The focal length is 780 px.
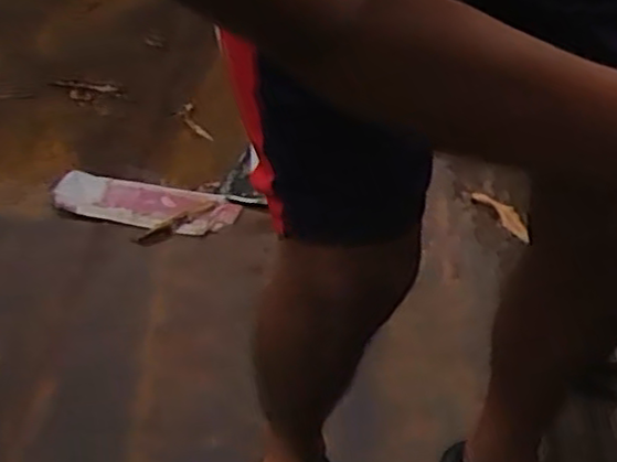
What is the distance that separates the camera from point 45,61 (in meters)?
1.589

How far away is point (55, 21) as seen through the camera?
171.4 centimetres

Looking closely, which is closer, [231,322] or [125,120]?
[231,322]

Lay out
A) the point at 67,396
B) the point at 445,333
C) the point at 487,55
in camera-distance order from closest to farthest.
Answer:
the point at 487,55 < the point at 67,396 < the point at 445,333

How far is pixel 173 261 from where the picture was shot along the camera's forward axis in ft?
3.873

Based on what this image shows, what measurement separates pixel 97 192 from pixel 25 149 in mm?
173

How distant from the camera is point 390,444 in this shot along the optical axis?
0.994 meters

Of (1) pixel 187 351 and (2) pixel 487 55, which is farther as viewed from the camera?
(1) pixel 187 351

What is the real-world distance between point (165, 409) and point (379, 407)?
0.916ft

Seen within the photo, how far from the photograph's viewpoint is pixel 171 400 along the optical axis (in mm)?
1002

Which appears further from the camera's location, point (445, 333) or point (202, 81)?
point (202, 81)

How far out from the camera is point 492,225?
1242mm

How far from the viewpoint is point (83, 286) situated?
1.219 meters

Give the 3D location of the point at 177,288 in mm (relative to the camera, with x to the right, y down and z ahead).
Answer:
(-190, 83, 1123)

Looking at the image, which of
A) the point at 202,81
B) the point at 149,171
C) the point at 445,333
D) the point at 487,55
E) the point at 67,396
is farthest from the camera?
the point at 202,81

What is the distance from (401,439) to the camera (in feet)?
3.293

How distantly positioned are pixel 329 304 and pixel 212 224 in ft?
2.534

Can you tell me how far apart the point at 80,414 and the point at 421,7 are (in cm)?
78.8

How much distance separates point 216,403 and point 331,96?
2.306 feet

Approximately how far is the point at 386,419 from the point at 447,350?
0.153 m

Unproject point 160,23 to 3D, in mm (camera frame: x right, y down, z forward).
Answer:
(-320, -449, 1679)

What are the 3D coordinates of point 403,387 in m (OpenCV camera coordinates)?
(0.128, 0.212, 1.064)

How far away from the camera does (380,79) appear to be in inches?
14.85
